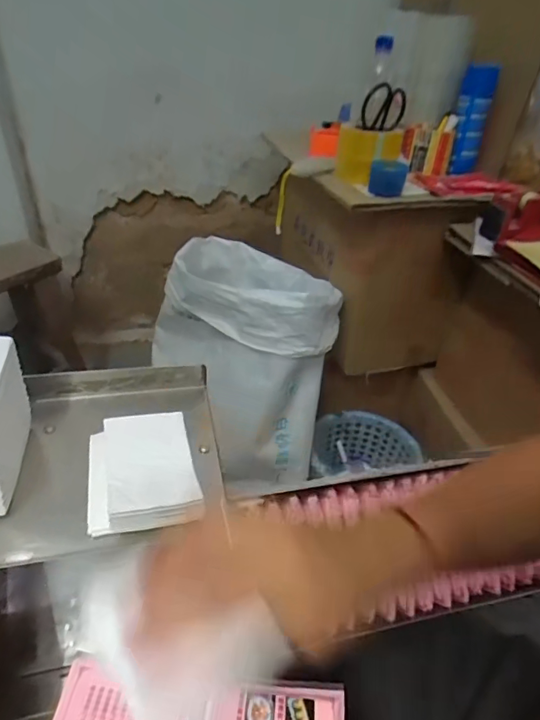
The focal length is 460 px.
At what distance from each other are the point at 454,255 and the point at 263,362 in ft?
1.466

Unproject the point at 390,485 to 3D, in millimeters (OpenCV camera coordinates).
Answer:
(115, 119, 438)

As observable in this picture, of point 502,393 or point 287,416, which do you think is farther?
point 502,393

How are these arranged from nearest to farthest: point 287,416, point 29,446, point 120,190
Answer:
1. point 29,446
2. point 287,416
3. point 120,190

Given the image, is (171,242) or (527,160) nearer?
(527,160)

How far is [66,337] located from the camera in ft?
4.789

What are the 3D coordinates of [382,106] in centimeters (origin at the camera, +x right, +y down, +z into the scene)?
(20.5, -46.5, 84.1)

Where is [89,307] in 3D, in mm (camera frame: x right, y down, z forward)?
(-638, -184, 1620)

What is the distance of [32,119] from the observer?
54.83 inches

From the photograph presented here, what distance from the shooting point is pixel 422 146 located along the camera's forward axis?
90.7 cm

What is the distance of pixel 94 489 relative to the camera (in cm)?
35.1

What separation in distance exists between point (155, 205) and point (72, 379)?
1.144 m

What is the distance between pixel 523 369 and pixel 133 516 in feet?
2.481

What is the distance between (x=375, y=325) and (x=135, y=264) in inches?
36.88

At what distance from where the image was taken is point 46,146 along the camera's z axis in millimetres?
1466

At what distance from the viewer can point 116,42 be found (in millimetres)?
1024

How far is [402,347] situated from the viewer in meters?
1.060

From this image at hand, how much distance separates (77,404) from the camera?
0.452m

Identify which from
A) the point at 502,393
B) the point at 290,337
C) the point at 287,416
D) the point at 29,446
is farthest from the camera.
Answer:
the point at 502,393

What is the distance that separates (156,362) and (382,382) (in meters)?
0.580

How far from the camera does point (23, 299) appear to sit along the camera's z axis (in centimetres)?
132.3

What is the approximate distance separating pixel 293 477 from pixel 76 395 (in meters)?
0.610

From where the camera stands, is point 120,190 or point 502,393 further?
point 120,190
